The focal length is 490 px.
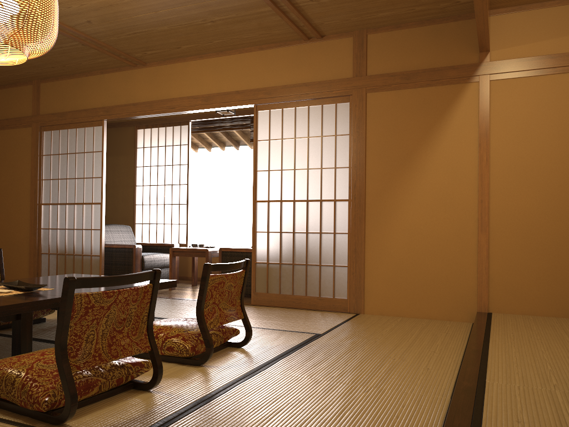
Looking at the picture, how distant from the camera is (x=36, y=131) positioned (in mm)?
5943

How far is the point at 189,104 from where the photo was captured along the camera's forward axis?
5054 millimetres

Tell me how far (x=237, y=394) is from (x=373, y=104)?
9.70 ft

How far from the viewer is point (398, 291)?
419 cm

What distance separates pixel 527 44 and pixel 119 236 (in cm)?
504

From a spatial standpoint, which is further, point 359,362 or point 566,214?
point 566,214

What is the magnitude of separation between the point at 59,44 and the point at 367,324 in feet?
12.9

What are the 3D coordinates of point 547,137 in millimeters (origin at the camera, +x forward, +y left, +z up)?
(3759, -2007, 658)

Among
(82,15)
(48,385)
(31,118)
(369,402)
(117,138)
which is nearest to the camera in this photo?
(48,385)

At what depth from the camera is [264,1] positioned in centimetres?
384

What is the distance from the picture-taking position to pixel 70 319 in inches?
72.0

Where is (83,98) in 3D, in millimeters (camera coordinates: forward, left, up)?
(5663, 2315, 1439)

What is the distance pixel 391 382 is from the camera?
2.37m

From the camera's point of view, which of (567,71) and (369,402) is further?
(567,71)

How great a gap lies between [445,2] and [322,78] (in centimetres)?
120

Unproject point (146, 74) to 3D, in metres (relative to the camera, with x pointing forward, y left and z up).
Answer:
(5.30, 1.48, 1.60)

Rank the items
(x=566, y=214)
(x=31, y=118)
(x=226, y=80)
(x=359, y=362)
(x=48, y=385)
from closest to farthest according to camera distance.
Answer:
(x=48, y=385) → (x=359, y=362) → (x=566, y=214) → (x=226, y=80) → (x=31, y=118)

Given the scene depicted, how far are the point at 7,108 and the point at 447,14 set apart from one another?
526 centimetres

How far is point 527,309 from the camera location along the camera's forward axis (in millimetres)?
3798

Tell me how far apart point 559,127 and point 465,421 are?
9.54 feet

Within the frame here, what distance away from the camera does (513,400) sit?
186 centimetres

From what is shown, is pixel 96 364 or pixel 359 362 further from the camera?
pixel 359 362

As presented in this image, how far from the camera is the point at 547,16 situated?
3774mm
